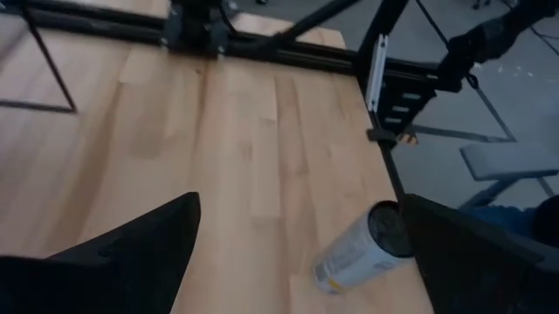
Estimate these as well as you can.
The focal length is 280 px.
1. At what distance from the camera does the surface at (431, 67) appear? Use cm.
Its depth is about 69.6 cm.
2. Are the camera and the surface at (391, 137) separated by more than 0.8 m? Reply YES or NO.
NO.
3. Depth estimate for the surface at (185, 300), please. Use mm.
319 mm or so.
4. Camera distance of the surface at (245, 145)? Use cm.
The depth is 46.6 cm.
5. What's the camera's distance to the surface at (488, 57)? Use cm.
The surface at (488, 57) sits about 61.3 cm away.
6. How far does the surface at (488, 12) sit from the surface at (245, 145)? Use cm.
They're about 446.0 cm apart.
